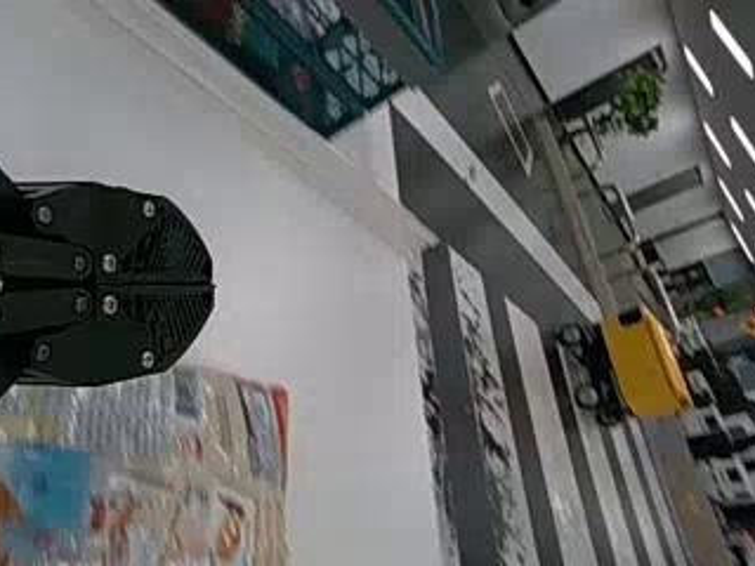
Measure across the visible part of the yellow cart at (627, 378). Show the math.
True span ≈ 74.9 cm
Edge pixels: (609, 318), (639, 415)
Span in pixels = √((639 − 609)² + (415 − 318)²) = 102 px
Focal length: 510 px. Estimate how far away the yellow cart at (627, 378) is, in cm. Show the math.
Depth = focal length × true span ÷ span in pixels = 510 × 74.9 ÷ 102 = 374.5 cm
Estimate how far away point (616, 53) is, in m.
8.561
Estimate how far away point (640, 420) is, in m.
5.556
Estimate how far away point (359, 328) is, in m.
0.489
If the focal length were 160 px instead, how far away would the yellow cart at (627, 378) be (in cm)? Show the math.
Depth = focal length × true span ÷ span in pixels = 160 × 74.9 ÷ 102 = 117.5 cm
